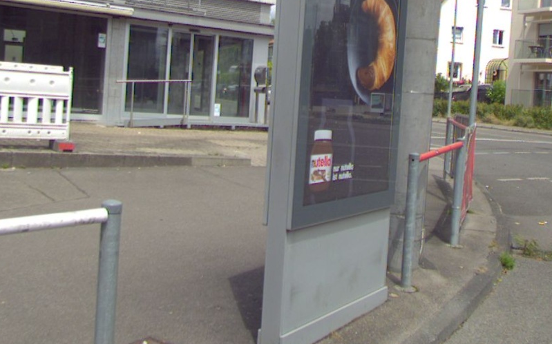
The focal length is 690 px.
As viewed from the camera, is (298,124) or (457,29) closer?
(298,124)

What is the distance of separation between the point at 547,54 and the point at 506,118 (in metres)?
4.87

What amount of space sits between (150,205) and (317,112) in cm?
377

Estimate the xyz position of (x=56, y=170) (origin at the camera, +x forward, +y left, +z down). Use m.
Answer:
(8.61, 2.79, -0.02)

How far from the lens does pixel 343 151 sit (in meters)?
4.06

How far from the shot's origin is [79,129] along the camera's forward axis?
491 inches

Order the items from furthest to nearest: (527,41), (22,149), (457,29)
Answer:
(457,29)
(527,41)
(22,149)

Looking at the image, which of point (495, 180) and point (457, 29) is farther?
point (457, 29)

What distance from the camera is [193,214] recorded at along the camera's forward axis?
681 cm

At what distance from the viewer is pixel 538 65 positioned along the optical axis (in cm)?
3917

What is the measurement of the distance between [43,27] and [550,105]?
81.1ft

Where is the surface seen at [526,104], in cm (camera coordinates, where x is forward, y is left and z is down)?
(4103, -1480, -391)

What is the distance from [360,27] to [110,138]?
788cm

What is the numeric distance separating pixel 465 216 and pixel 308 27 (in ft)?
15.6

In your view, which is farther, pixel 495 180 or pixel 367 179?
pixel 495 180

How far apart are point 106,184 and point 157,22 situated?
8.20 metres

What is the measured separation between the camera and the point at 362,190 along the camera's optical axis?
423 cm

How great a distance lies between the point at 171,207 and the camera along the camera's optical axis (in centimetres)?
714

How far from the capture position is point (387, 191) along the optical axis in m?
5.44

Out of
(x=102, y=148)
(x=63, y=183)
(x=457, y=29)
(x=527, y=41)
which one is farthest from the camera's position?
(x=457, y=29)

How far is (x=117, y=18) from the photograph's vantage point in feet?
48.7

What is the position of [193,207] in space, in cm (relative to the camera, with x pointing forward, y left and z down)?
(714, 87, 35)

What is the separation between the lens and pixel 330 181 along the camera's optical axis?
13.1 feet
